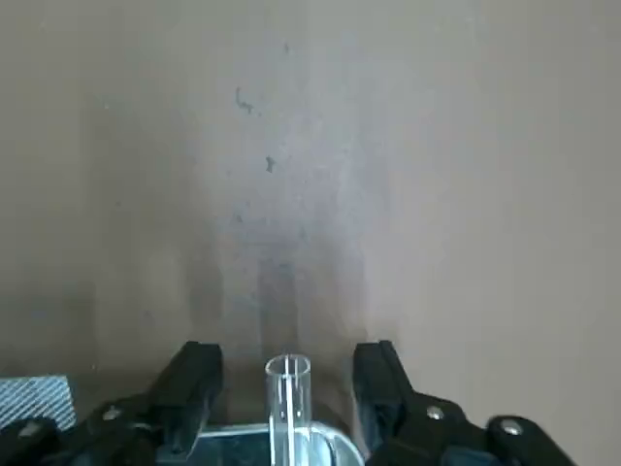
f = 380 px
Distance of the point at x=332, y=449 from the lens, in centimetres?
17.7 cm

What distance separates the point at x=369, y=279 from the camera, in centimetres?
19.3 cm

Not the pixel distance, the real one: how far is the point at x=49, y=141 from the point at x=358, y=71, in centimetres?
16.1 cm

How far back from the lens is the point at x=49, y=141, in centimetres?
18.6 cm

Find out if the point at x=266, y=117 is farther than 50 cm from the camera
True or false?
false

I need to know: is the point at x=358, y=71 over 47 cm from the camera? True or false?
false

